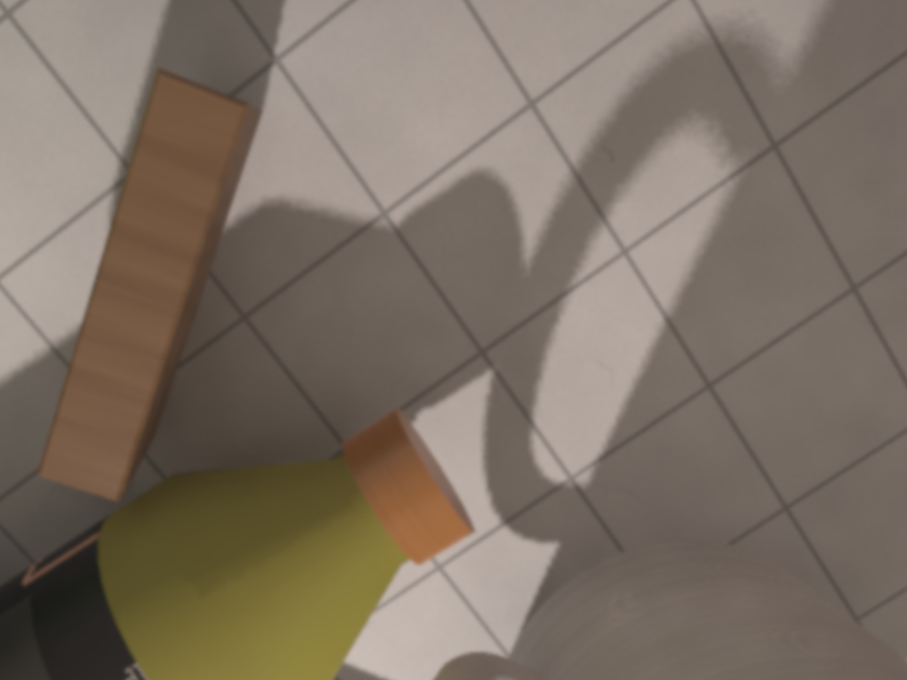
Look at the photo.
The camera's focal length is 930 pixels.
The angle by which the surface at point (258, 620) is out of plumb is 62°.
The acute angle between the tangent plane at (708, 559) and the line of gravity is 4°.
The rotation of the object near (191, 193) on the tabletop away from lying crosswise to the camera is 68°.
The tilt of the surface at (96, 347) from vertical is 90°.
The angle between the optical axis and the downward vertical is 15°.
